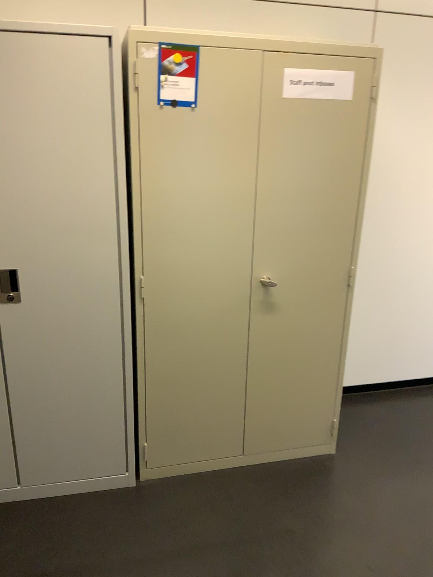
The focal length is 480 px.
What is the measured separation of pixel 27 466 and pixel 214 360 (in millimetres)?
924

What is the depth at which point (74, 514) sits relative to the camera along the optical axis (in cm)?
202

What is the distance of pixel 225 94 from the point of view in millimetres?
1800

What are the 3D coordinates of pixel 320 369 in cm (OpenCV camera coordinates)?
(50, 42, 229)

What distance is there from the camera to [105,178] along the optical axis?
177 cm

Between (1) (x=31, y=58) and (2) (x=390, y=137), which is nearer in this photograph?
(1) (x=31, y=58)

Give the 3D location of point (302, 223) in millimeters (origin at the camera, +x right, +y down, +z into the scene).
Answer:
(366, -250, 2033)

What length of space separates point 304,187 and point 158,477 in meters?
1.48

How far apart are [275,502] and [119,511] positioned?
0.68 metres

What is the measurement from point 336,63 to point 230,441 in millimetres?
1715

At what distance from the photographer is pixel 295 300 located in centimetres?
214

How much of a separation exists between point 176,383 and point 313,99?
131 centimetres

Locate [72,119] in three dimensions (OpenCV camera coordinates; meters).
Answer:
(-0.50, -0.57, 1.68)

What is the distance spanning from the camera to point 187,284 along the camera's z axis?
78.7 inches

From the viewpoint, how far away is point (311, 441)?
2404 millimetres

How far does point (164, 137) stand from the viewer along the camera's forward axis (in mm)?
1795

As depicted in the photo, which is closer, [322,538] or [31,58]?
[31,58]

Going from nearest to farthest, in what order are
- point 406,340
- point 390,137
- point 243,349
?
point 243,349 < point 390,137 < point 406,340

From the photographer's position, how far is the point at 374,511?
6.85 feet

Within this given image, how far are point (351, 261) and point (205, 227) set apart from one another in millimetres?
679

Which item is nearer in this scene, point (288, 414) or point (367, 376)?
point (288, 414)

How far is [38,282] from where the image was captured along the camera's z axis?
183cm

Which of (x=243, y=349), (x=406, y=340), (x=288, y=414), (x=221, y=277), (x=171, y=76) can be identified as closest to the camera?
(x=171, y=76)
